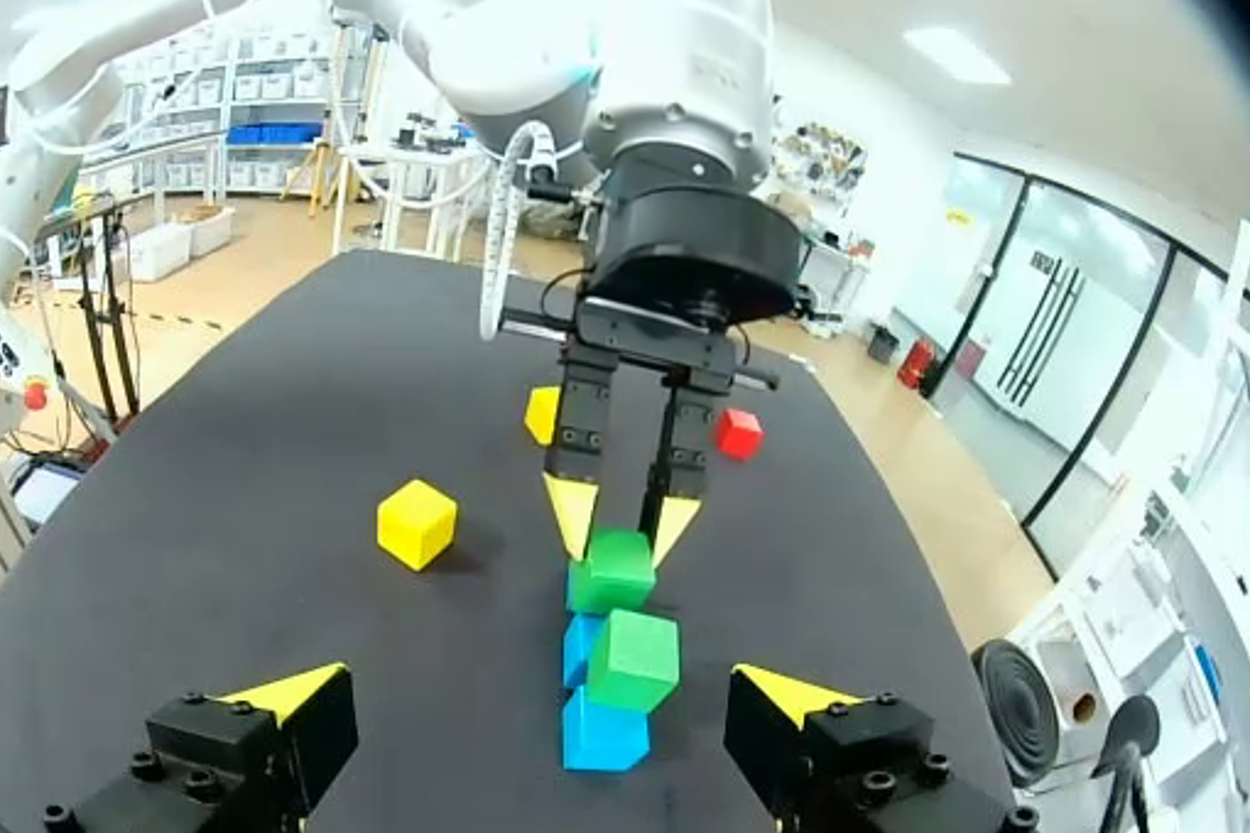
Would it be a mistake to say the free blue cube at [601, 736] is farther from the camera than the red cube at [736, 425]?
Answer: Yes
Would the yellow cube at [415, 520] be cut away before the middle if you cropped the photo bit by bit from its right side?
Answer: No
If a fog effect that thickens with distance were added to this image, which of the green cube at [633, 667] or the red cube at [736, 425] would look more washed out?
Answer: The red cube
